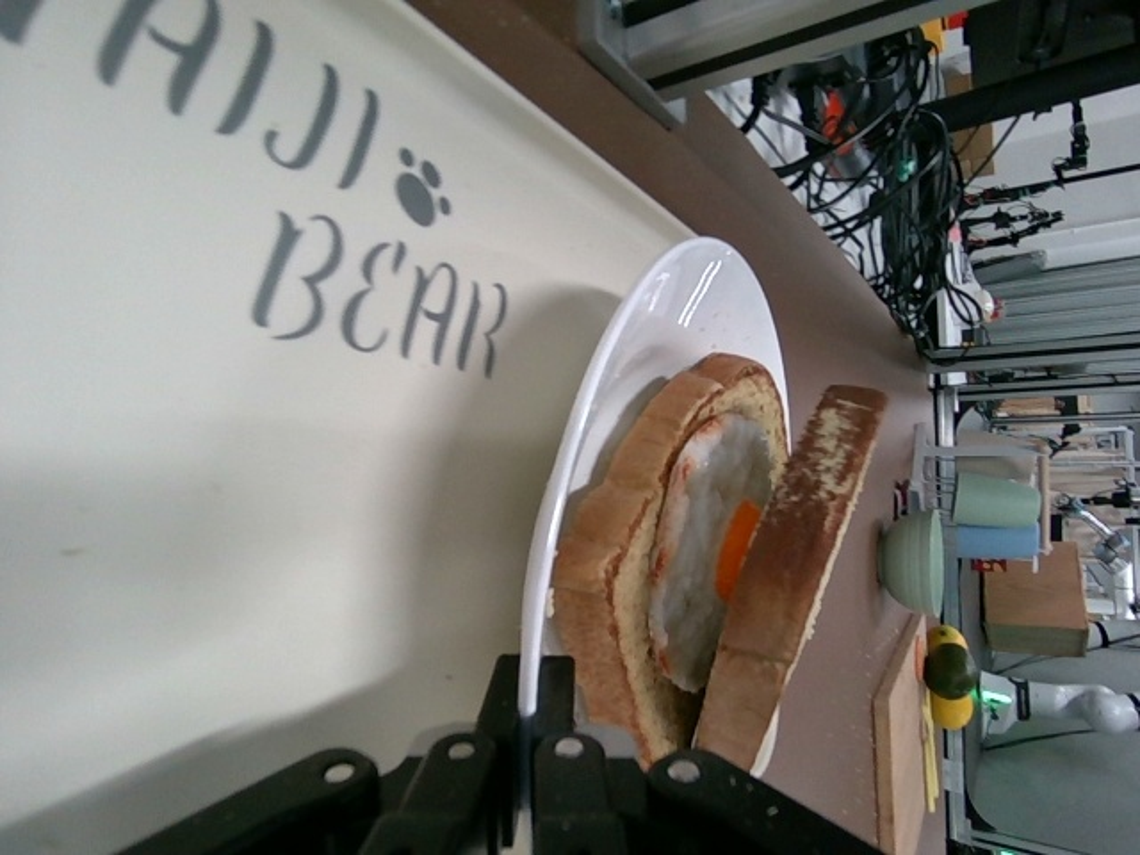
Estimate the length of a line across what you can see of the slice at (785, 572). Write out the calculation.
Real span ≈ 1.9 cm
Endpoints: (748, 559), (826, 586)
Span in the image = √((826 − 748)² + (586 − 559)²) = 83 px
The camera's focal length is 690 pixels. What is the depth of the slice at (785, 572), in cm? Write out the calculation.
Depth = focal length × real span / span in the image = 690 × 1.9 / 83 = 15.8 cm
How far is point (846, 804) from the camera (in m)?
0.590
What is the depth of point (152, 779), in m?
0.121
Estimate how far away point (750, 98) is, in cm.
44.2
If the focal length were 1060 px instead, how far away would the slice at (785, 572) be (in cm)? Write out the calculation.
Depth = focal length × real span / span in the image = 1060 × 1.9 / 83 = 24.3 cm
